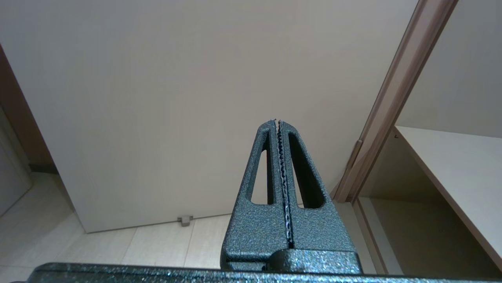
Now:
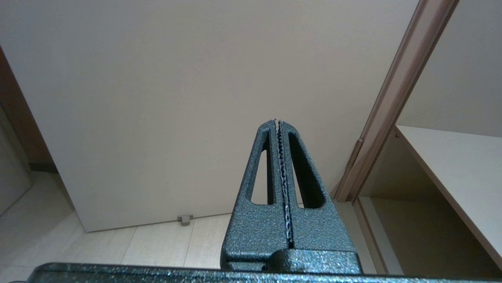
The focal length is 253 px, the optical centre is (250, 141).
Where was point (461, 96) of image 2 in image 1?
[460, 97]
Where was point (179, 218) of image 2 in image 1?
[179, 219]
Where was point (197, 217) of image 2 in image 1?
[197, 218]
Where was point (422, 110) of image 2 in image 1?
[422, 110]
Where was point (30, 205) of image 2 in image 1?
[30, 206]
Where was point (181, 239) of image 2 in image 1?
[181, 239]
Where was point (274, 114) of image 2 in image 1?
[273, 115]
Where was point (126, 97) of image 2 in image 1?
[125, 98]
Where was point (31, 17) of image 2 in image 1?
[31, 18]
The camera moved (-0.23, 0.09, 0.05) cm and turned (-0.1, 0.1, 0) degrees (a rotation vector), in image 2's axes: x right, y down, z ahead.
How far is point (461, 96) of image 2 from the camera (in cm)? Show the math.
Same point in image 1: (460, 97)
Lens distortion: small
Without the rotation = (460, 97) rotated by (0.1, -0.1, 0) degrees = (459, 97)
Parallax in x = 459 - 461 = -2 px, too small to triangulate
Depth ≈ 68.6 cm
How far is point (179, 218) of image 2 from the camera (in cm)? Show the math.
Same point in image 1: (179, 219)
Lens distortion: small
Without the rotation = (179, 219) rotated by (0.1, -0.1, 0) degrees = (179, 219)
Parallax in y = 219 - 218 = 1 px, too small to triangulate
Depth ≈ 88.8 cm
